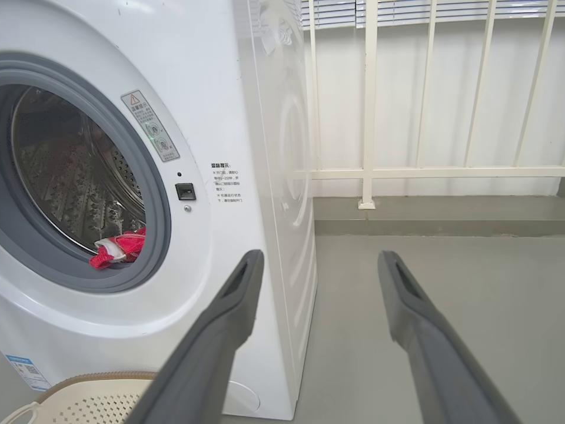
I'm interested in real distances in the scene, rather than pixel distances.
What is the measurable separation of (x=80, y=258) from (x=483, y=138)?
142.2 cm

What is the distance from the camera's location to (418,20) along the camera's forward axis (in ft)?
3.48

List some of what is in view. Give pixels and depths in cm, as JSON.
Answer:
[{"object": "white railing", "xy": [371, 118], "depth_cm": 117.4}]

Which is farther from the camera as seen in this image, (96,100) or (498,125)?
(498,125)

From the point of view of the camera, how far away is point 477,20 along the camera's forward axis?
103.6cm

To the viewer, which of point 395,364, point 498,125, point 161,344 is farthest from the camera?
point 498,125

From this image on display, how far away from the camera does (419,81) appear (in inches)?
45.83

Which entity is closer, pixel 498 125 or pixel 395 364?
pixel 395 364

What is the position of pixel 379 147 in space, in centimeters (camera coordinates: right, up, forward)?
(43.6, 29.2, 129.6)

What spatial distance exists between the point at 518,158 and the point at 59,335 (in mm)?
1521

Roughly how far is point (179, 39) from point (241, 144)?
0.11 m

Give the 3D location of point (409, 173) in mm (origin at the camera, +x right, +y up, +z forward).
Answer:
(554, 170, 1229)

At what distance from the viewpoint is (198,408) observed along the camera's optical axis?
0.183ft

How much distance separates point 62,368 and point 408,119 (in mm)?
1371

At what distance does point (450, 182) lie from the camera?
1.31m

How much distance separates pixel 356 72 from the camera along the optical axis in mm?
1210

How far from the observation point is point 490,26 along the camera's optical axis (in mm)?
979

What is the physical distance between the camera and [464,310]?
2.415ft
